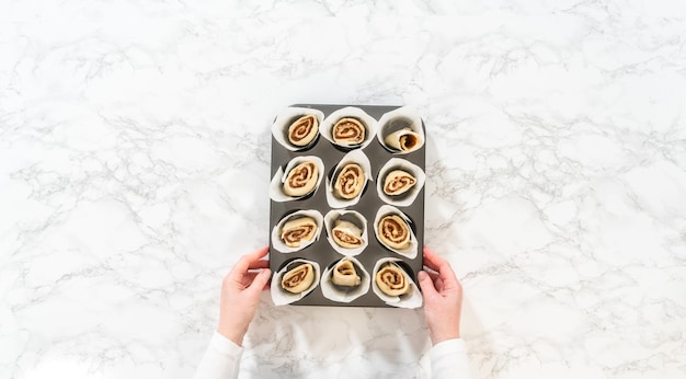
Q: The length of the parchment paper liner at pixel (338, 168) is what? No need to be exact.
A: Approx. 0.1 metres
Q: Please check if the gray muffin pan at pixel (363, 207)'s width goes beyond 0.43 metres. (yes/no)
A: No
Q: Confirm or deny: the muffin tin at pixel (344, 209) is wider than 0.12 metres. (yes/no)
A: Yes
